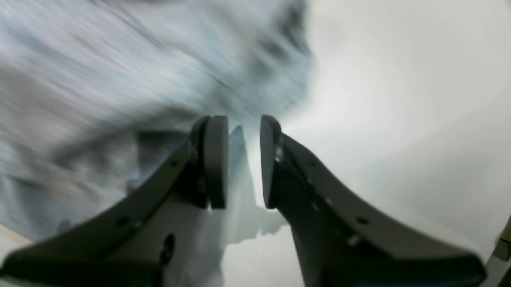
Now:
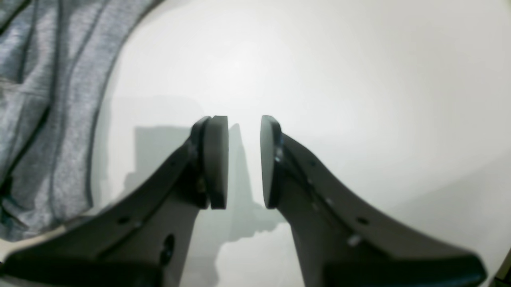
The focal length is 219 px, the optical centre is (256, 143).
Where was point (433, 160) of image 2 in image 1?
[412, 113]
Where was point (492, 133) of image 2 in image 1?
[473, 79]
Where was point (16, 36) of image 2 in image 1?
out of view
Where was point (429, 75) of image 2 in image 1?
[396, 21]
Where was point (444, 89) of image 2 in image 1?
[414, 34]
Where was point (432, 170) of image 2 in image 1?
[413, 125]
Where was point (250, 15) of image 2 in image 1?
out of view
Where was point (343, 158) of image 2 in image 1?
[314, 120]
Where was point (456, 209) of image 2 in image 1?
[445, 165]
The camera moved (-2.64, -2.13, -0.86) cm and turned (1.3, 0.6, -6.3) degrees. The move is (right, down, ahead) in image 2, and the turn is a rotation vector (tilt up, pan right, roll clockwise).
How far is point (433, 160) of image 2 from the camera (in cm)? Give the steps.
In image 1: (412, 113)
Lens distortion: small
Corrected for the turn = (412, 113) rotated by (-1.3, -0.6, 6.3) degrees = (410, 135)
Parallax in y = 135 − 160 = -25 px
Pixels from centre = 135 − 143 = -8 px
Depth = (focal length × move down − pixels from centre × move ahead) / parallax = (219 × (-2.13) − (-8) × (-0.86)) / (-25) = (-466.47 − 6.88) / (-25) = -473.35 / (-25) = 18.9 cm
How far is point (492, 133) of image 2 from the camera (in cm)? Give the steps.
In image 1: (473, 79)
Lens distortion: small
Corrected for the turn = (473, 79) rotated by (-1.3, -0.6, 6.3) degrees = (473, 109)
Parallax in y = 109 − 133 = -24 px
Pixels from centre = 109 − 143 = -34 px
Depth = (focal length × move down − pixels from centre × move ahead) / parallax = (219 × (-2.13) − (-34) × (-0.86)) / (-24) = (-466.47 − 29.24) / (-24) = -495.71 / (-24) = 20.7 cm
